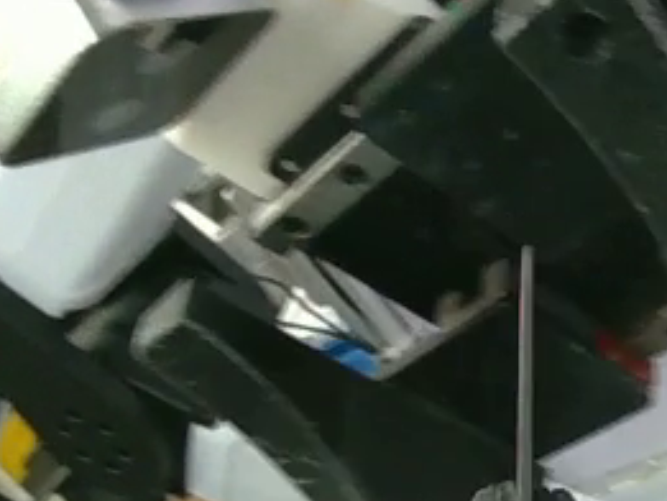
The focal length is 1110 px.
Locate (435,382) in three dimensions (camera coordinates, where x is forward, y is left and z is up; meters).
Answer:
(0.246, -0.023, -0.029)

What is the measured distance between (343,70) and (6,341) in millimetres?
270

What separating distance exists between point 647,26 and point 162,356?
12.9 centimetres

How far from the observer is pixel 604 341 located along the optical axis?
0.769 ft

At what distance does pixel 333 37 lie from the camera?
0.204m

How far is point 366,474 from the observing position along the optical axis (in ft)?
0.767

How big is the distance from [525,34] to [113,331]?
30.0cm

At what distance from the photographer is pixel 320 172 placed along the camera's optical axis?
0.217m

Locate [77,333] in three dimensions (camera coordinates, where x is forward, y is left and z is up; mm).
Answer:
(442, 94, -33)

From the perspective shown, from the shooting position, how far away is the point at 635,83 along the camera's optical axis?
0.162 metres

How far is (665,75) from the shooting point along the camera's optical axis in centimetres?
16.0

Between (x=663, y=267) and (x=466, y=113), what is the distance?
6.1 centimetres

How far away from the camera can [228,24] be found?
0.196 metres

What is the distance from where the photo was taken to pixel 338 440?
23.4 cm

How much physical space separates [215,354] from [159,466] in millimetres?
228

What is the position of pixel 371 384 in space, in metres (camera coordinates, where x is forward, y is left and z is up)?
(0.246, -0.009, -0.030)

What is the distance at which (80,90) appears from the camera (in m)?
0.192
